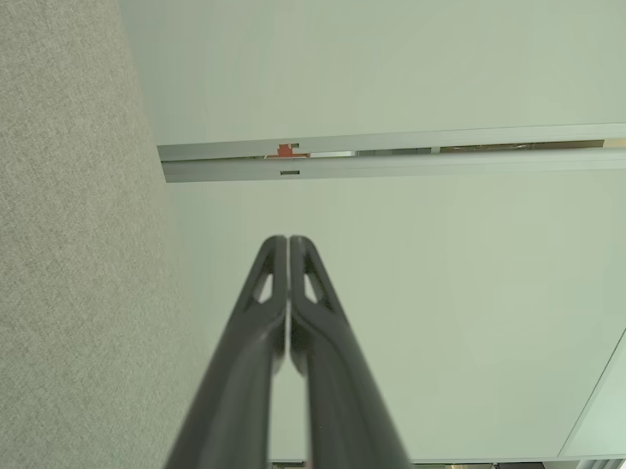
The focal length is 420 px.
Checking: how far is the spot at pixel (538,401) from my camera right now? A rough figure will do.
107cm

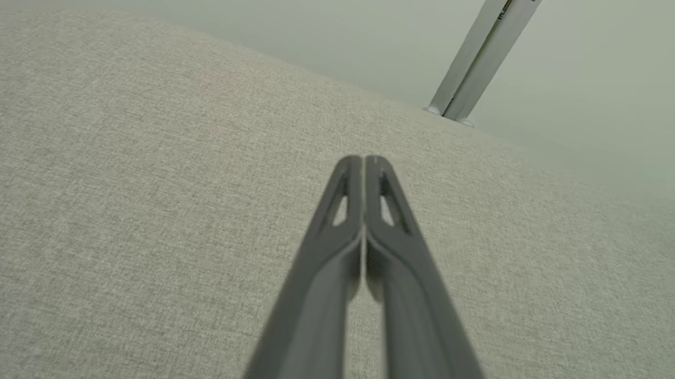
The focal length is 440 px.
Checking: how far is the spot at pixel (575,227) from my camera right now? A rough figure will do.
37cm

